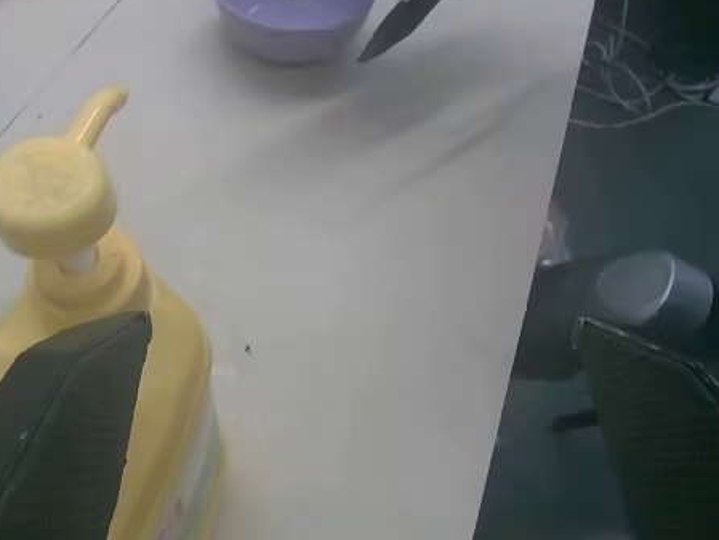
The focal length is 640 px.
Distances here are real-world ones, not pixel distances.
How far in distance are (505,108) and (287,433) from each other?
0.295 metres

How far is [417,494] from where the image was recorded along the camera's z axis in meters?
0.322

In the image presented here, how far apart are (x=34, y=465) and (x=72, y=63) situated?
1.558 feet

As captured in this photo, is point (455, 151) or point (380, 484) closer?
point (380, 484)

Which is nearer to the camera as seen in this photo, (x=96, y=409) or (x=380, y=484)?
(x=96, y=409)

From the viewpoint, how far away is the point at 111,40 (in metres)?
0.478

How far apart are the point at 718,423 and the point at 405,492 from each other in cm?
27.0

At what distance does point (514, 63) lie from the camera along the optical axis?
0.511 metres

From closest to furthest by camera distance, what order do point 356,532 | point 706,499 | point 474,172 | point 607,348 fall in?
point 706,499 → point 607,348 → point 356,532 → point 474,172

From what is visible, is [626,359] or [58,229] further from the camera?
[58,229]

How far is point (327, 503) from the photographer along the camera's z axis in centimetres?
31.3

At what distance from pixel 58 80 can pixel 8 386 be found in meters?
0.450

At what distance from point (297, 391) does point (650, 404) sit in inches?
10.93

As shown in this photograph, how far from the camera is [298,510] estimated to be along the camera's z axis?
0.309 m

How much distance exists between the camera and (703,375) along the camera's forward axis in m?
0.076

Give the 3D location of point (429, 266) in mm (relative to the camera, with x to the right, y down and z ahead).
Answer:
(44, -2, 402)

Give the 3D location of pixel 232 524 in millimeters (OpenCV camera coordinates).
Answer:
(-61, 124, 300)

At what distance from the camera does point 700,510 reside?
72 millimetres

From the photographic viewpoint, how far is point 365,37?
50.3cm

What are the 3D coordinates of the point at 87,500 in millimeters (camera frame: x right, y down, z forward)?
(-32, 27, 72)

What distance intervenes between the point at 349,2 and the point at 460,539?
378 mm

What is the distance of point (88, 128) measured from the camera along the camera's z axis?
15.0 centimetres

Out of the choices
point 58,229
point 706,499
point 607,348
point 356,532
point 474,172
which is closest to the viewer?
point 706,499
